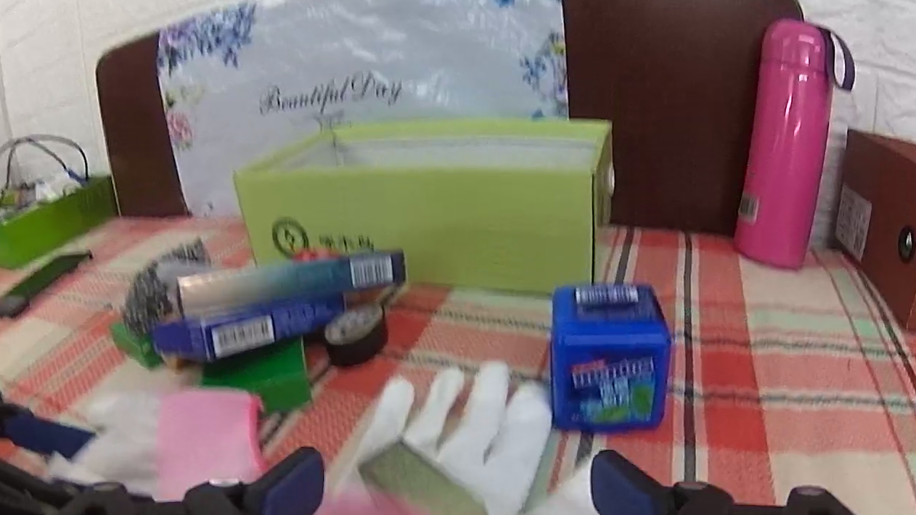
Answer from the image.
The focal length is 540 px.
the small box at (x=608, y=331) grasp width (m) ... 0.05
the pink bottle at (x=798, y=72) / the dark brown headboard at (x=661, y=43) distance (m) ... 0.12
